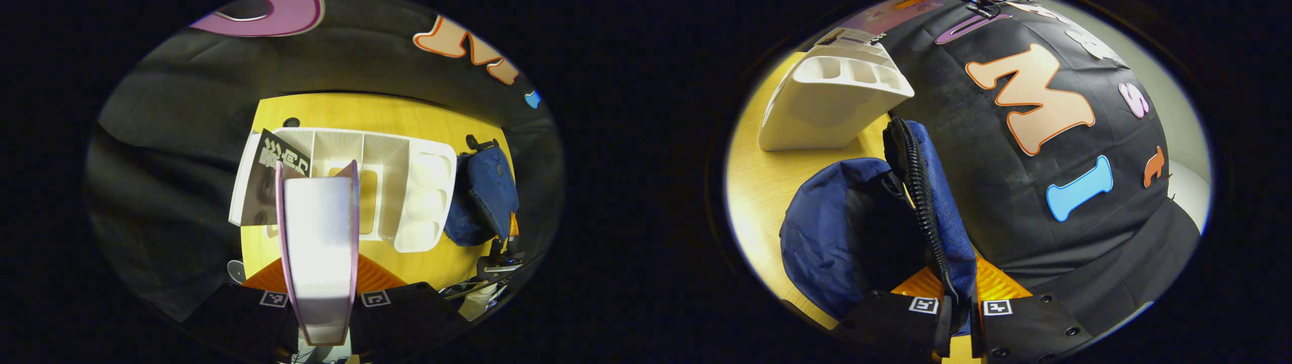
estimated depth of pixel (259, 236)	44 cm
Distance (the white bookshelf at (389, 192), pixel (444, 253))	36 cm
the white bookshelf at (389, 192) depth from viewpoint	36 cm
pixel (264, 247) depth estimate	44 cm
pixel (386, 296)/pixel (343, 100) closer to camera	Pixel (386, 296)
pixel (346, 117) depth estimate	45 cm
